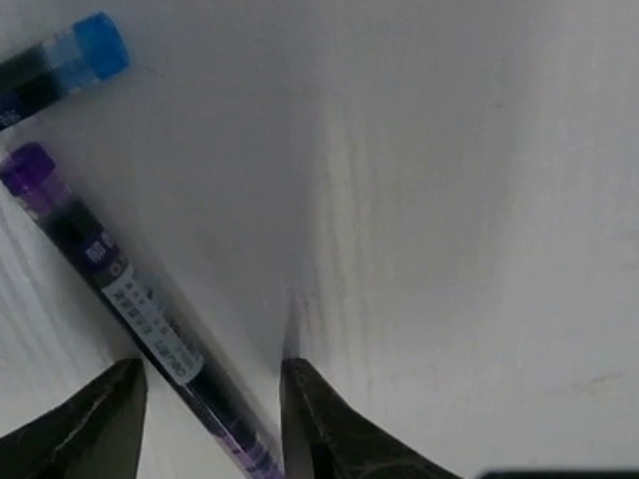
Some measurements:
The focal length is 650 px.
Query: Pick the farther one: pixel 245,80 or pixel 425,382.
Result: pixel 425,382
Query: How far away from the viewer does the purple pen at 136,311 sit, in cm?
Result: 13 centimeters
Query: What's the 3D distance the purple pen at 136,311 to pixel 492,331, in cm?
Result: 8 centimeters
